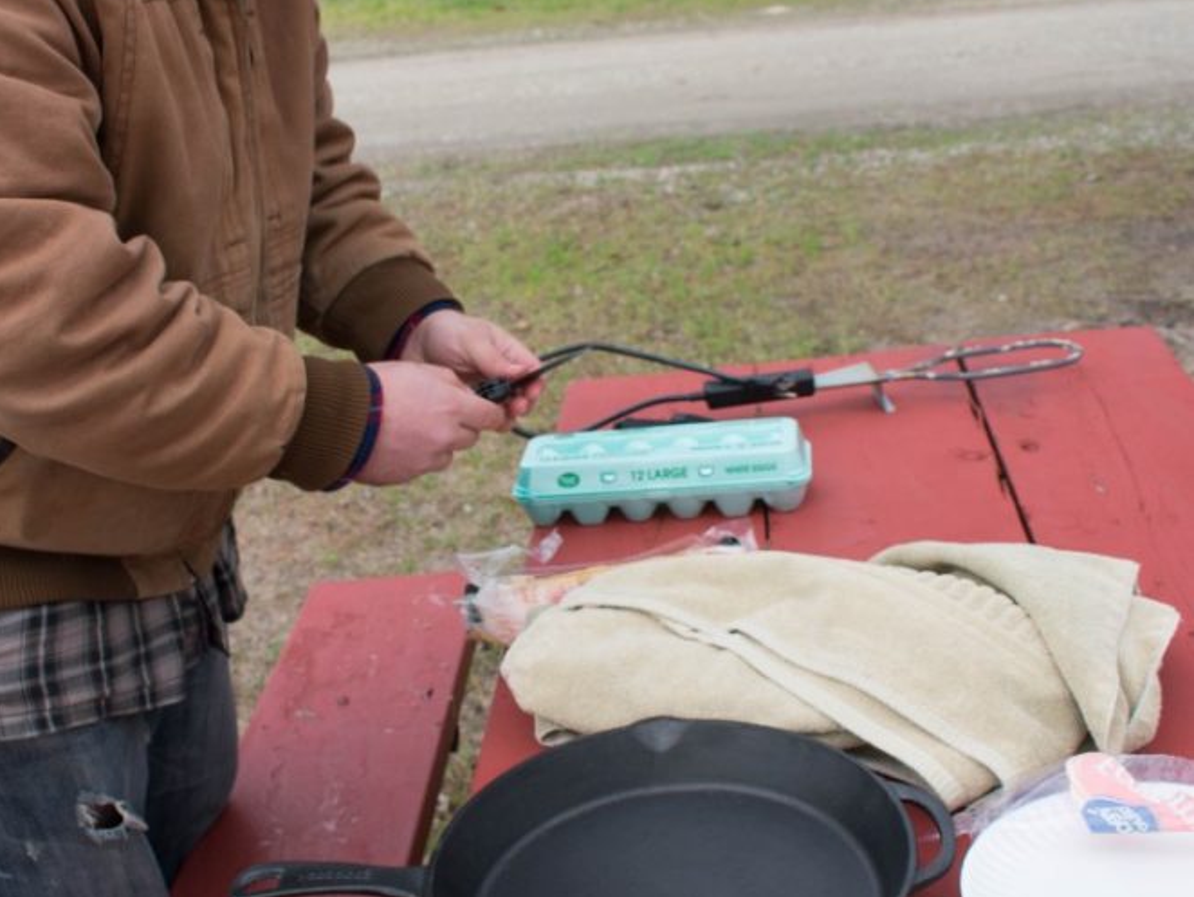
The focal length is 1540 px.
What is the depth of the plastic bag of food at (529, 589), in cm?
197.9
